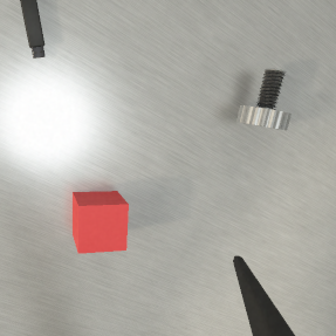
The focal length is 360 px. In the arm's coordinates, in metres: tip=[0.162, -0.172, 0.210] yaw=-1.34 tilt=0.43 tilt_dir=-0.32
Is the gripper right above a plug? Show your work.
Plug: at (32, 21)
Where the gripper would land: (59, 172)
Error right in the image ≈ -0.016 m
Error up in the image ≈ 0.103 m
Image right, in the arm's axes = (cos(yaw), sin(yaw)) = (cos(-1.34), sin(-1.34)) = (0.229, -0.973)
Image up, in the arm's axes = (-sin(yaw), cos(yaw)) = (0.973, 0.229)
Move = error right × image right + error up × image up = -0.016 × (0.229, -0.973) + 0.103 × (0.973, 0.229) = (0.097, 0.039) m
New position = tip + move = (0.162, -0.172) + (0.097, 0.039) = (0.259, -0.133) m
Length of the move = √(0.097² + 0.039²) = 0.105 m
Lined up (within 0.02 m)? 0.105 ≥ 0.02, so no
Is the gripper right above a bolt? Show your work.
Bolt: at (267, 102)
Where the gripper would land: (59, 172)
Error right in the image ≈ 0.154 m
Error up in the image ≈ 0.054 m
Image right, in the arm's axes = (cos(yaw), sin(yaw)) = (cos(-1.34), sin(-1.34)) = (0.229, -0.973)
Image up, in the arm's axes = (-sin(yaw), cos(yaw)) = (0.973, 0.229)
Move = error right × image right + error up × image up = 0.154 × (0.229, -0.973) + 0.054 × (0.973, 0.229) = (0.088, -0.137) m
New position = tip + move = (0.162, -0.172) + (0.088, -0.137) = (0.250, -0.309) m
Length of the move = √(0.088² + (-0.137)²) = 0.163 m
Lined up (within 0.02 m)? 0.163 ≥ 0.02, so no
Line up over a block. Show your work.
Block: at (100, 221)
Where the gripper would land: (59, 172)
Error right in the image ≈ 0.024 m
Error up in the image ≈ -0.028 m
Image right, in the arm's axes = (cos(yaw), sin(yaw)) = (cos(-1.34), sin(-1.34)) = (0.229, -0.973)
Image up, in the arm's axes = (-sin(yaw), cos(yaw)) = (0.973, 0.229)
Move = error right × image right + error up × image up = 0.024 × (0.229, -0.973) + (-0.028) × (0.973, 0.229) = (-0.022, -0.030) m
New position = tip + move = (0.162, -0.172) + (-0.022, -0.030) = (0.140, -0.202) m
Length of the move = √((-0.022)² + (-0.030)²) = 0.037 m
Lined up to begin with (within 0.02 m)? 0.037 ≥ 0.02, so no
